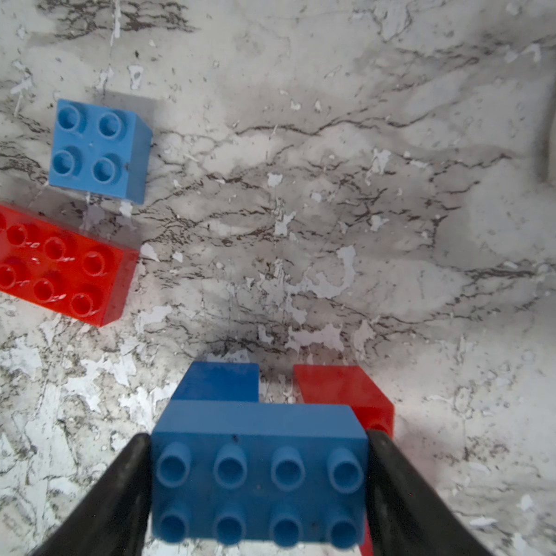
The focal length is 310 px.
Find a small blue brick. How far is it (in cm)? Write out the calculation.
Pixel: (217, 382)
Edges: (181, 381), (258, 382)
Apparent span = √((258 − 181)² + (382 − 381)²) = 77 px
True span ≈ 3.1 cm
Distance = focal length × true span / apparent span = 310 × 3.1 / 77 = 12.5 cm
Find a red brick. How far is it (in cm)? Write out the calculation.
Pixel: (342, 391)
Edges: (293, 368), (394, 412)
Apparent span = √((394 − 293)² + (412 − 368)²) = 110 px
True span ≈ 4.5 cm
Distance = focal length × true span / apparent span = 310 × 4.5 / 110 = 12.7 cm
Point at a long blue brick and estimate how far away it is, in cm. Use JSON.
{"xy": [258, 486], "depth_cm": 8.5}
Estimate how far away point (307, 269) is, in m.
0.14
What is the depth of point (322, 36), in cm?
13.8
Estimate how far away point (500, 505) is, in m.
0.15
